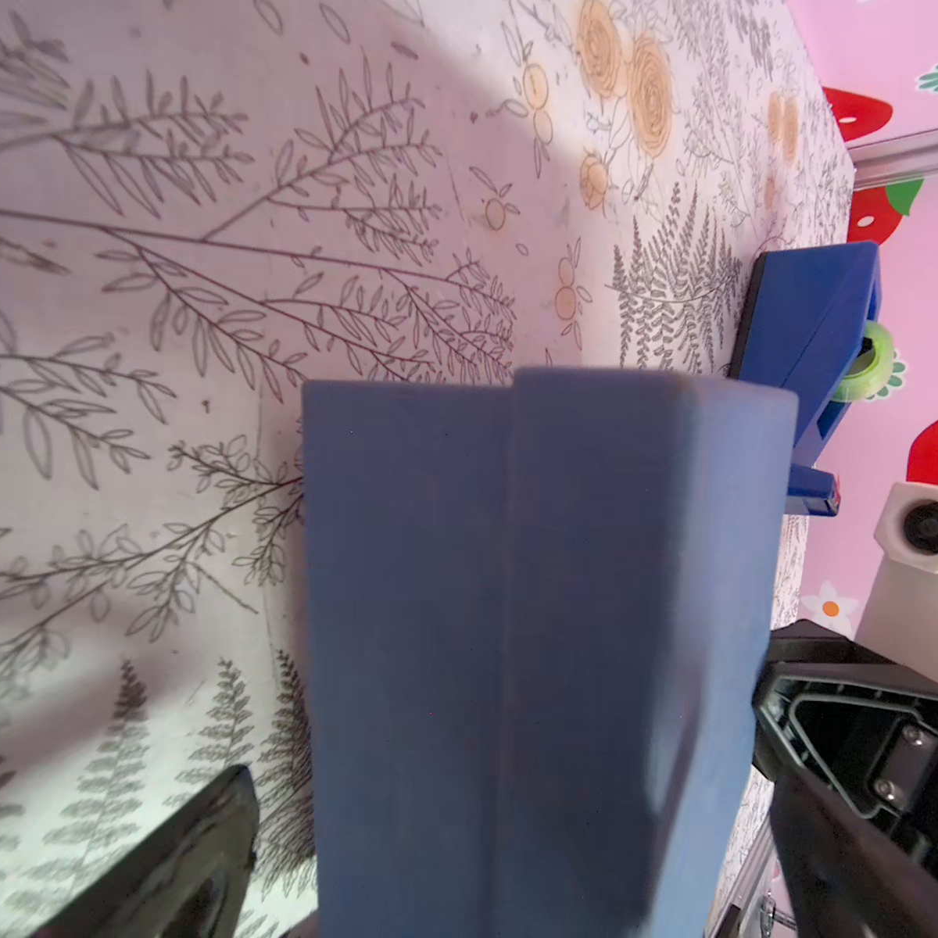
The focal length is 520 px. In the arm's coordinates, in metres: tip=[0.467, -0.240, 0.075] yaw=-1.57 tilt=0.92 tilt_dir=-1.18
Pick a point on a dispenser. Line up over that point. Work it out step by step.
Dispenser: at (811, 325)
Spot straight below the gripper: (319, 682)
Offset right in the image ≈ 0.293 m
Offset up in the image ≈ 0.107 m
Image right, in the arm's axes = (cos(yaw), sin(yaw)) = (cos(-1.57), sin(-1.57)) = (0.001, -1.000)
Image up, in the arm's axes = (-sin(yaw), cos(yaw)) = (1.000, 0.001)
Move = offset right × image right + offset up × image up = 0.293 × (0.001, -1.000) + 0.107 × (1.000, 0.001) = (0.107, -0.293) m
Target = tip + move = (0.467, -0.240) + (0.107, -0.293) = (0.574, -0.533) m
Distance to move = √(0.107² + (-0.293)²) = 0.312 m
Lined up to begin with (within 0.02 m)? 0.312 ≥ 0.02, so no
